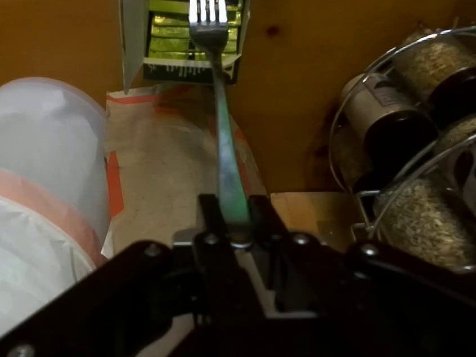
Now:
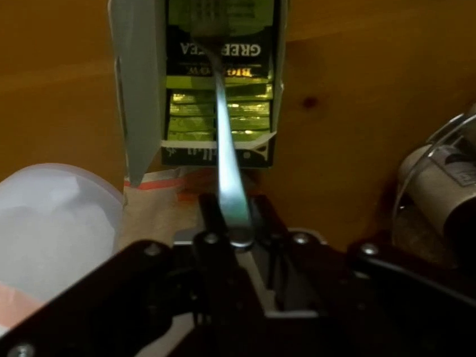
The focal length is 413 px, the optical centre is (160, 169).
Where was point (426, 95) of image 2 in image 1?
[369, 29]
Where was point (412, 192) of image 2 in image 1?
[347, 111]
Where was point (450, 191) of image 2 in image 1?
[374, 110]
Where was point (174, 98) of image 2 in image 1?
[156, 20]
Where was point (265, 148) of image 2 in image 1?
[231, 68]
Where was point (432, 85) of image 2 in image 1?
[375, 20]
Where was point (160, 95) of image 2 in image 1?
[144, 16]
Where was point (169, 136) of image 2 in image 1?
[150, 54]
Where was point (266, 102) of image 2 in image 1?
[235, 28]
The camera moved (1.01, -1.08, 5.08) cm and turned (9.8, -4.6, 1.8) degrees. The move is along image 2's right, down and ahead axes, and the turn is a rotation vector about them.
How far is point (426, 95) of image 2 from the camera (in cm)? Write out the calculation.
Match in image 1: (369, 29)
Lens distortion: small
With the camera's turn undone = (369, 29) rotated by (-9.8, 4.6, -1.8) degrees = (399, 93)
Disparity in x = 399 - 426 = -27 px
Pixels from centre = 399 - 160 = 239 px
Depth = (focal length × move right - pixels from centre × move ahead) / disparity = (413 × 1.01 - 239 × 5.08) / (-27) = (417.13 - 1214.12) / (-27) = -796.99 / (-27) = 29.5 cm
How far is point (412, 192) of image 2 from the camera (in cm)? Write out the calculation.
Match in image 1: (347, 111)
Lens distortion: small
With the camera's turn undone = (347, 111) rotated by (-9.8, 4.6, -1.8) degrees = (385, 175)
Disparity in x = 385 - 412 = -27 px
Pixels from centre = 385 - 160 = 225 px
Depth = (focal length × move right - pixels from centre × move ahead) / disparity = (413 × 1.01 - 225 × 5.08) / (-27) = (417.13 - 1143) / (-27) = -725.87 / (-27) = 26.9 cm
